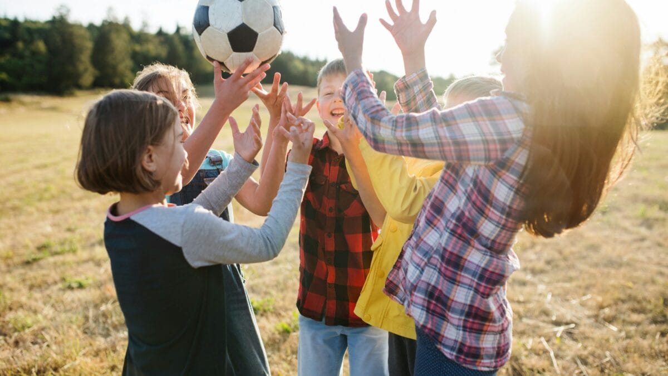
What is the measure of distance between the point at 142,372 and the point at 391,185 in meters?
1.27

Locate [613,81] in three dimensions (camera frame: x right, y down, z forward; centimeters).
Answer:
(92, -35, 153)

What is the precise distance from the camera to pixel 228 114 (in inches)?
93.8

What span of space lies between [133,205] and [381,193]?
1027mm

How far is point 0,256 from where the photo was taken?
6020mm

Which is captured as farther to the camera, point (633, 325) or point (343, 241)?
point (633, 325)

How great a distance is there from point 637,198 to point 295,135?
865 centimetres

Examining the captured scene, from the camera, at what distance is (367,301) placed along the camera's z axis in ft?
7.85

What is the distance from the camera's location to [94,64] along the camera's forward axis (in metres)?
63.5

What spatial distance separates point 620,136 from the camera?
1.61 metres

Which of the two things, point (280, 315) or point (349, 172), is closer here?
point (349, 172)

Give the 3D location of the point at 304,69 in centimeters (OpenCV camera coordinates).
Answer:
(-437, -1741, 6831)

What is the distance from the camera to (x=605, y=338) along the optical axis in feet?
12.9

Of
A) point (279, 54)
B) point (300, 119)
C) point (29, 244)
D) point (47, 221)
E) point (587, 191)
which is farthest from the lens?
point (47, 221)

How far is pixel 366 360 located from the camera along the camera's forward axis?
2605 millimetres

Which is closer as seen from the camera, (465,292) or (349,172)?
(465,292)

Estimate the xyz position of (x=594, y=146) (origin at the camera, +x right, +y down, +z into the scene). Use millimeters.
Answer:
(878, -141, 1570)

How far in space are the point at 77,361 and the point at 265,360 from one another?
2112 mm

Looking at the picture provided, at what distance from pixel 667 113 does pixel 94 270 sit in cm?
576

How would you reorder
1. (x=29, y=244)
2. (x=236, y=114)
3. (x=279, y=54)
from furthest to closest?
(x=236, y=114) → (x=29, y=244) → (x=279, y=54)

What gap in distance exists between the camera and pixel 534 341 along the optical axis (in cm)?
395

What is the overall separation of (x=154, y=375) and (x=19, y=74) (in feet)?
223

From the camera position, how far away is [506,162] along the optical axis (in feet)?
5.17
